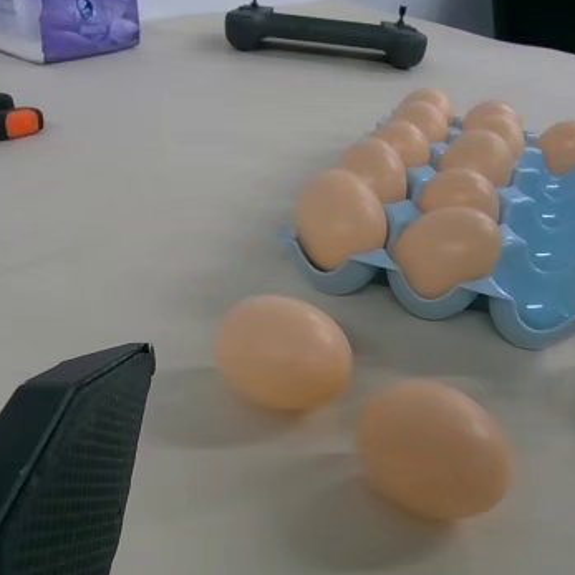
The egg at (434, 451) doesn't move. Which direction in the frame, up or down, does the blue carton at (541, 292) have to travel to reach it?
Down
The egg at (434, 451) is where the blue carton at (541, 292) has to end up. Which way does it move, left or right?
Left
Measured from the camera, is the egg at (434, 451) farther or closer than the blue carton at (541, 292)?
Closer
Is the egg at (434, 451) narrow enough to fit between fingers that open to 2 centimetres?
No
